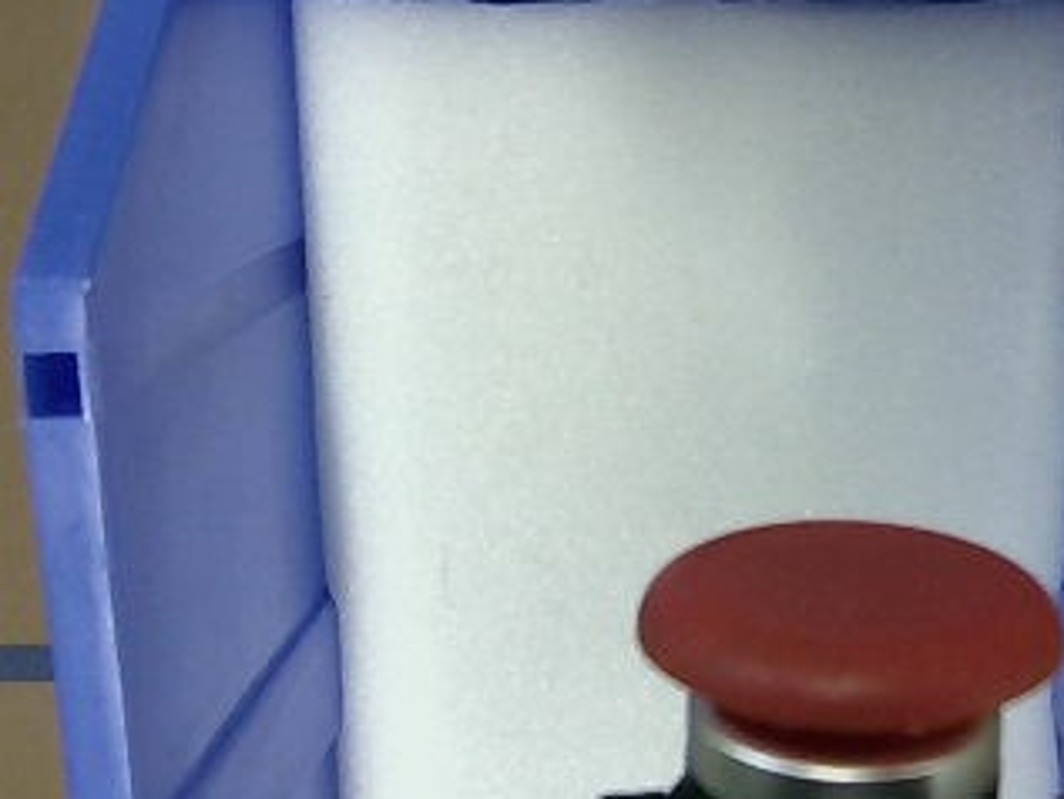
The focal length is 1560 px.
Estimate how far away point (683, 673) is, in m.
0.130
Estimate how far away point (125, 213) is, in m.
0.255
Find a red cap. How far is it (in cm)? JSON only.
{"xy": [830, 626], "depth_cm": 13.0}
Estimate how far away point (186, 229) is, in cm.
28.0
